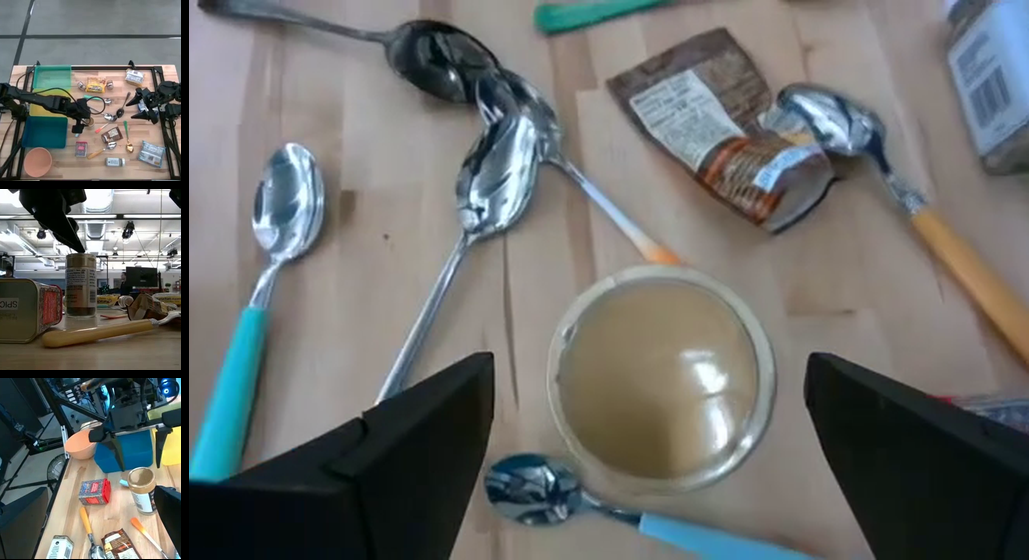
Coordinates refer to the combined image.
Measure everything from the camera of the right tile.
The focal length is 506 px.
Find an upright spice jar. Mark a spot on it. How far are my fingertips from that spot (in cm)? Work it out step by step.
Where the fingertips would meet: pixel (653, 373), depth ≈ 11.0 cm
Upright spice jar: pixel (661, 371), depth ≈ 12.8 cm
Forward = object depth - fingertip depth = 12.8 - 11.0 = 1.8 cm
Right of the fingertips ≈ 0.4 cm
Down from the fingertips ≈ 0.3 cm
Distance = √(forward² + right² + down²) = √(1.8² + 0.4² + 0.3²) = 1.9 cm
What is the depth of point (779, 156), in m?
0.229
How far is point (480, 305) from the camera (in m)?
0.247
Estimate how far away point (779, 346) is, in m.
0.237
